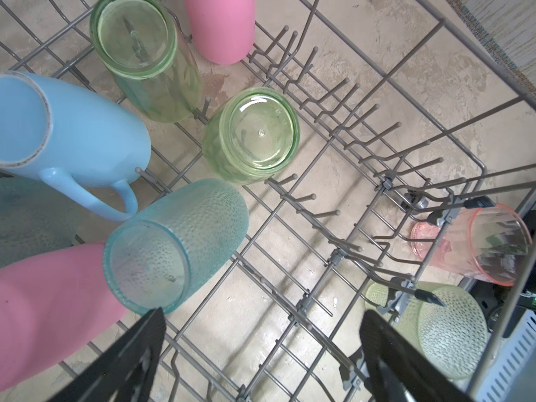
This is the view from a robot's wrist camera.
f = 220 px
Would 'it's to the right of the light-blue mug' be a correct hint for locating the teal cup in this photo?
yes
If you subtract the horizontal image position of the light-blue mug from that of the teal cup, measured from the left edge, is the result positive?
yes
